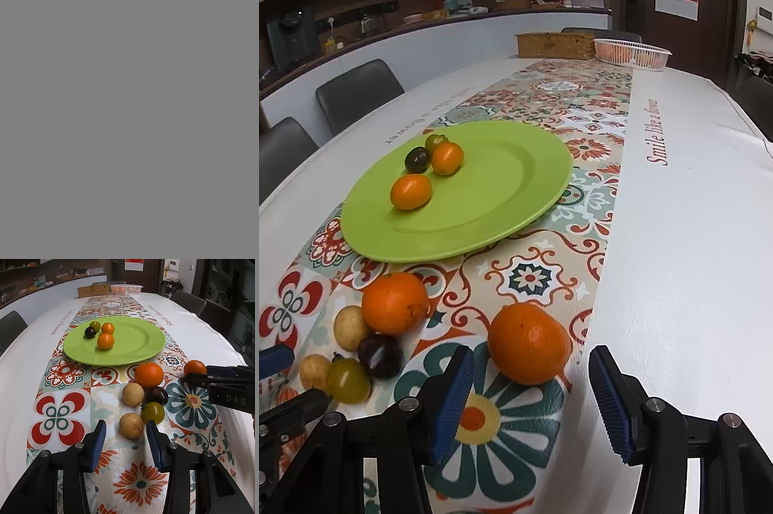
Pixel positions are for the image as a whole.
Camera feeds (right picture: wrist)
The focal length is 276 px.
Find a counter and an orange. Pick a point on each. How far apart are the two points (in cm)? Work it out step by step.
Counter: pixel (728, 238), depth ≈ 18.8 cm
Orange: pixel (529, 343), depth ≈ 11.3 cm
Difference in the image plane ≈ 17.7 cm
Depth difference = 18.8 − 11.3 = 7.5 cm
Total distance = √(difference in the image plane² + depth difference²) = √(17.7² + 7.5²) = 19.2 cm
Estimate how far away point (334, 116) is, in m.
0.693
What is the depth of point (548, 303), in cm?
16.4
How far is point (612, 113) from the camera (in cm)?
34.7
